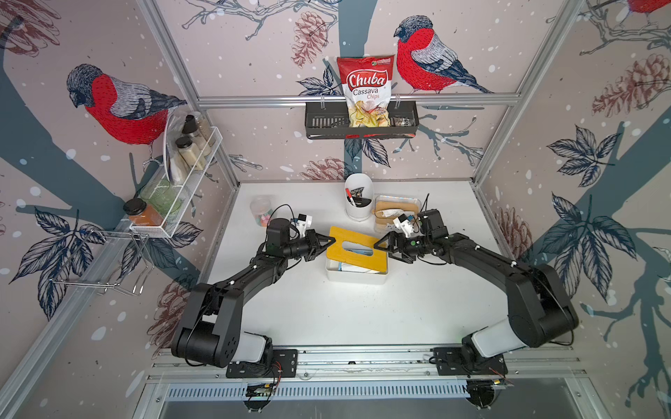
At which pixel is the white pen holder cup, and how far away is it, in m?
(359, 187), 1.051 m
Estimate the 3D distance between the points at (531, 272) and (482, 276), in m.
0.099
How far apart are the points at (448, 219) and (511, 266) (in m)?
0.600
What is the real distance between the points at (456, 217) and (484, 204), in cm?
21.9
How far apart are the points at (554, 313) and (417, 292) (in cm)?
46.5
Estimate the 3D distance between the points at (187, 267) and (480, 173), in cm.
131.9
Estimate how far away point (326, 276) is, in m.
0.887
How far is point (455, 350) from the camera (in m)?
0.763
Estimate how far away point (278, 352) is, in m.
0.763
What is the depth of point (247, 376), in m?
0.725
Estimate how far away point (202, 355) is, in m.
0.422
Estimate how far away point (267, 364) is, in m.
0.672
